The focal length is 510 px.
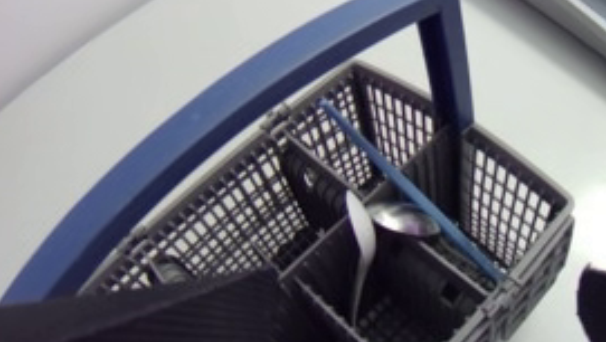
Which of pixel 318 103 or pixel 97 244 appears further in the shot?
pixel 318 103

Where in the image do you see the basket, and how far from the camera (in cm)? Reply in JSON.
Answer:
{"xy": [495, 204], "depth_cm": 25.9}

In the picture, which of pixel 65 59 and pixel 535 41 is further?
pixel 65 59

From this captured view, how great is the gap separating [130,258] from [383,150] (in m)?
0.170

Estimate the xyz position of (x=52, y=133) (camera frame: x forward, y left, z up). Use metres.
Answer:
(0.515, 0.282, 0.038)

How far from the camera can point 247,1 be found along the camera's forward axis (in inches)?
21.82

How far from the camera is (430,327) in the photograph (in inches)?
11.10

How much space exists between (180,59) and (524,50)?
1.139 ft

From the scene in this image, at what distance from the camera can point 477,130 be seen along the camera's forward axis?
235 millimetres

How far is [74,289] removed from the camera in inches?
5.17

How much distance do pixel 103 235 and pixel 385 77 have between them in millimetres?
184

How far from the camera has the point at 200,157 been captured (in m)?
0.140

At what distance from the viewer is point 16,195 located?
0.476 metres

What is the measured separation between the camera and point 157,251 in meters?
0.260

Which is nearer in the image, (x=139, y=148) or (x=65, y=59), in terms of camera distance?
(x=139, y=148)

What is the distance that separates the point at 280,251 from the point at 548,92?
0.252m

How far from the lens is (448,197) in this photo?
281mm

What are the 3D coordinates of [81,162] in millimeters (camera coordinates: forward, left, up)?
(474, 224, 7)
